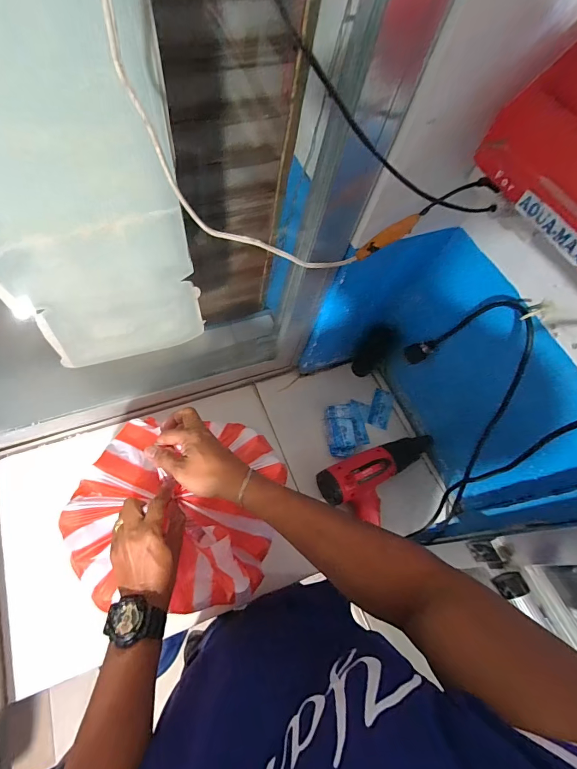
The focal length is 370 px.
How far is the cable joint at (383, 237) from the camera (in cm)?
48.8
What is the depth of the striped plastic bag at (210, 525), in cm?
52.4
